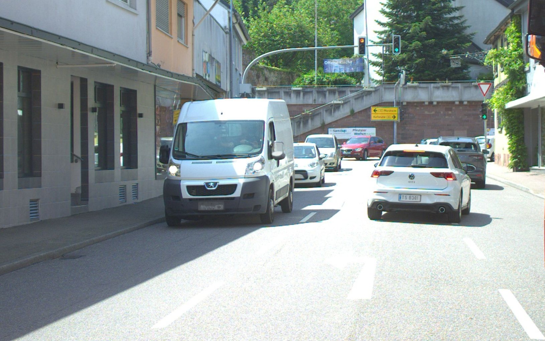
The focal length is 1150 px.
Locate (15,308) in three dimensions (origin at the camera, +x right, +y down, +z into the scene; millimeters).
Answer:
(-2521, 1344, 11229)

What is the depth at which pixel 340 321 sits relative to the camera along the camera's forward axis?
9629 mm

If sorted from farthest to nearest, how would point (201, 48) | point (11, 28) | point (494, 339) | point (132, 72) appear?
point (201, 48), point (132, 72), point (11, 28), point (494, 339)

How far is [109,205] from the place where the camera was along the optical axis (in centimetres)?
2477

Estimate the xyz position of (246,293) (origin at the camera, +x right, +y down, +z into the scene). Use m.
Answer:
(-0.26, 1.25, 11.73)

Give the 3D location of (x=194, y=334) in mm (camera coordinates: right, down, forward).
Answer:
(-641, 1336, 9398)

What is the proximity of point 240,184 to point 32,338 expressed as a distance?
40.0 feet

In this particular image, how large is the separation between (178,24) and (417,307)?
2309cm

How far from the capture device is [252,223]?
21.8m

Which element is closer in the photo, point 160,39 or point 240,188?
point 240,188

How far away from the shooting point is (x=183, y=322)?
1000 cm

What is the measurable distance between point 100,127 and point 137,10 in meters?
4.07

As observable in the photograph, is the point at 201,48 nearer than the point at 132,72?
No

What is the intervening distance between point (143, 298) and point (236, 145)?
11.1 metres

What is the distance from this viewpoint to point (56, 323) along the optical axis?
33.3ft

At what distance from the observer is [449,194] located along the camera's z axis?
816 inches

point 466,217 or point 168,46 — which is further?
point 168,46

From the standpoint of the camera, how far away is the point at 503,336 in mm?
9128

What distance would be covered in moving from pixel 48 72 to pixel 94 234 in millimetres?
4096

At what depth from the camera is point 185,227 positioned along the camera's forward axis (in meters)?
21.5

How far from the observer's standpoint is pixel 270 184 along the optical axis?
21.6 meters

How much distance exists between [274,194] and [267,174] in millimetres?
409

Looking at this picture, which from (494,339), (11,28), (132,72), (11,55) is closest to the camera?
(494,339)
